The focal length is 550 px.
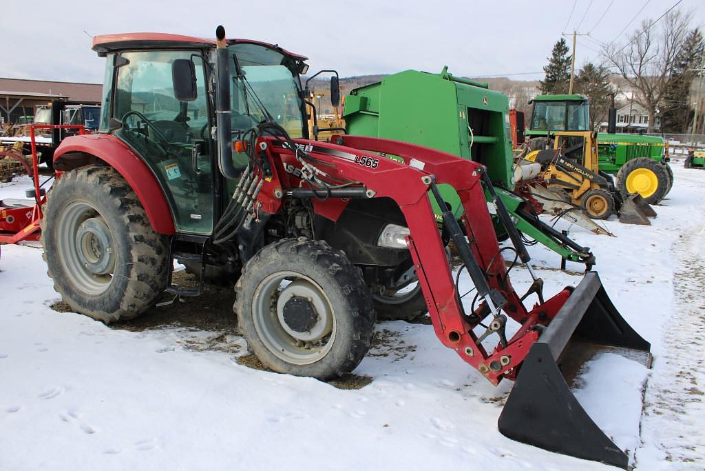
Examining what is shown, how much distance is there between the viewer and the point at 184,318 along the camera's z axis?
496 cm

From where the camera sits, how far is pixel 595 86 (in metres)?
50.3

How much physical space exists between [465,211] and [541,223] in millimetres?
2413

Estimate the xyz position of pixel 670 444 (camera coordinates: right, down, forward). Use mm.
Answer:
(1757, 1151, 3029)

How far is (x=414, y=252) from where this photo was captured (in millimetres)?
3453

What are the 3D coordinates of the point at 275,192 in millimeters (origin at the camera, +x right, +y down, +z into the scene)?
(-553, -309, 3916)

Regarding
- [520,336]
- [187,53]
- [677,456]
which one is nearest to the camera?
[677,456]

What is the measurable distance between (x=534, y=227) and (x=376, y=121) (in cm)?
252

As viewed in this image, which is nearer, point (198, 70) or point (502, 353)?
point (502, 353)

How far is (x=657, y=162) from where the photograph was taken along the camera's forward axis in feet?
43.6

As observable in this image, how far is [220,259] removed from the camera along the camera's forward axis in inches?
185

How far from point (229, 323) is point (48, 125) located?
498 centimetres

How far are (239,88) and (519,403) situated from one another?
298cm

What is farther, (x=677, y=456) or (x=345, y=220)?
(x=345, y=220)

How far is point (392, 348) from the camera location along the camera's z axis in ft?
14.4

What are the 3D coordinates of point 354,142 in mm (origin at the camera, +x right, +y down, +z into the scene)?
(16, -842, 4973)

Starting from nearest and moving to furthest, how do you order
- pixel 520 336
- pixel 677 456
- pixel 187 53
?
pixel 677 456 < pixel 520 336 < pixel 187 53

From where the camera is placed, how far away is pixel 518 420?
3.00m

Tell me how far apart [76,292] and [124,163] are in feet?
4.16

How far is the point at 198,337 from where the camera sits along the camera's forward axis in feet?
14.8

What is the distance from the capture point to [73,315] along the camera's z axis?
470 centimetres

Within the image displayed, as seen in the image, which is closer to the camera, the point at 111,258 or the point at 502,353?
the point at 502,353

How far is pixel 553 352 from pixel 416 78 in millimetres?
4574
